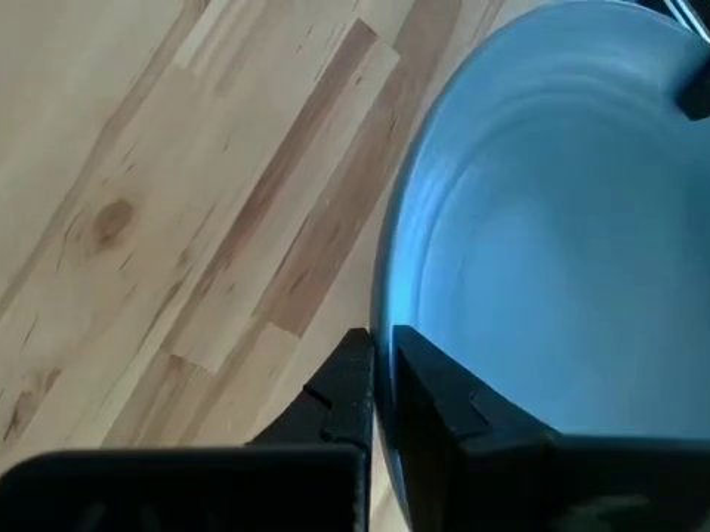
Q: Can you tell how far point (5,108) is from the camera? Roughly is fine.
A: Roughly 27 centimetres from the viewpoint.
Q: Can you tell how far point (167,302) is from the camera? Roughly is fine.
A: Roughly 32 centimetres from the viewpoint.
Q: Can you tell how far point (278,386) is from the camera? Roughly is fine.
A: Roughly 36 centimetres from the viewpoint.
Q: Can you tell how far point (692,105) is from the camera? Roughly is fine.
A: Roughly 17 centimetres from the viewpoint.
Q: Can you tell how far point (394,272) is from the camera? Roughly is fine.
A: Roughly 10 centimetres from the viewpoint.
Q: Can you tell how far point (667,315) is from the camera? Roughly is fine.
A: Roughly 17 centimetres from the viewpoint.
